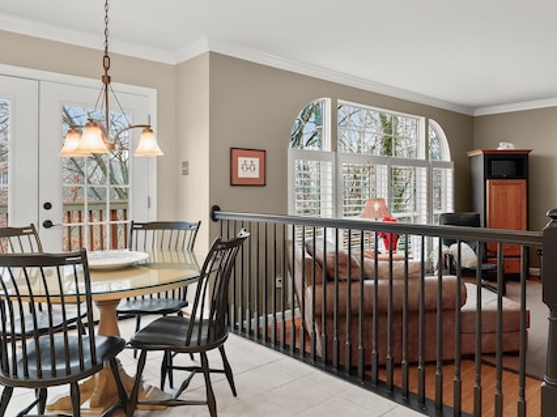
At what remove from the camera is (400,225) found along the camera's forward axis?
8.02 ft

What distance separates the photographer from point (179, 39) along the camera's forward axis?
4.00m

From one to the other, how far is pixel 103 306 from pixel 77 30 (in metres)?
2.43

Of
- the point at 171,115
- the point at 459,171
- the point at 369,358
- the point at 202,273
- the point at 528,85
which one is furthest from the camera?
the point at 459,171

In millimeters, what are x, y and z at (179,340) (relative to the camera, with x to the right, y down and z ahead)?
(-467, 627, 2273)

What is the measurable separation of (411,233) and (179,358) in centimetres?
182

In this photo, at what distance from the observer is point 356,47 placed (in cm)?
414

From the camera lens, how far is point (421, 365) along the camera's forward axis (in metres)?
2.37

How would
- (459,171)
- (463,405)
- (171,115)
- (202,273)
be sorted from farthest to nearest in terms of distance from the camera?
(459,171) → (171,115) → (463,405) → (202,273)

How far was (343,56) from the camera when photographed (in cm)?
442

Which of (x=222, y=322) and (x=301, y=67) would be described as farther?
(x=301, y=67)

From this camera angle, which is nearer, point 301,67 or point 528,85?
point 301,67

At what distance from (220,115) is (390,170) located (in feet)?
8.86

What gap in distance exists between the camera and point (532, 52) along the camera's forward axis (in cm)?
422

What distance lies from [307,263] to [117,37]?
2.53 meters

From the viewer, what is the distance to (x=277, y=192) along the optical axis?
4.57 meters

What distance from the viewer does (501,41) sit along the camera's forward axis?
12.8 feet

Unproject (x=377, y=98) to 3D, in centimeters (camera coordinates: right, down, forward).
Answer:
(123, -137, 563)

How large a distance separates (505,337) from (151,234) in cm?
302

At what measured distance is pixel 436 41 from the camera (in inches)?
155

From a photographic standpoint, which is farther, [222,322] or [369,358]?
[369,358]

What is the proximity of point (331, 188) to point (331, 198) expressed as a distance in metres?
0.10

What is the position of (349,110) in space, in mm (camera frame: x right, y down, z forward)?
(861, -1182, 5473)
